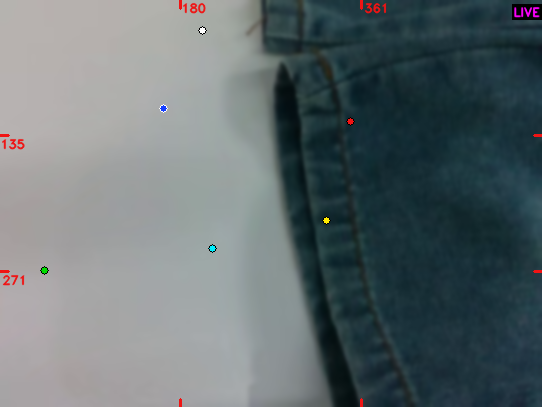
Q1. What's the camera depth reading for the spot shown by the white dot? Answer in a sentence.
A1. Along the camera's viewing axis, the spot shown by the white dot is 233 millimeters out.

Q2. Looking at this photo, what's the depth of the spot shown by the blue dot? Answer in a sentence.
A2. Measured from the camera, the spot shown by the blue dot is 227 millimeters away.

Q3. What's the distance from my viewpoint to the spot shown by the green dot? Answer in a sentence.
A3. The photo places the spot shown by the green dot at a depth of 217 millimeters.

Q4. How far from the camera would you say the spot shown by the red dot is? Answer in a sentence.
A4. Measured from the camera, the spot shown by the red dot is 211 millimeters away.

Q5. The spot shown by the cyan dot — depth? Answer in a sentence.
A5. The estimated depth of the spot shown by the cyan dot from the camera is 215 millimeters.

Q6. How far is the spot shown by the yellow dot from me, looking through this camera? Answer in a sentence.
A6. The depth at the spot shown by the yellow dot is 211 millimeters.

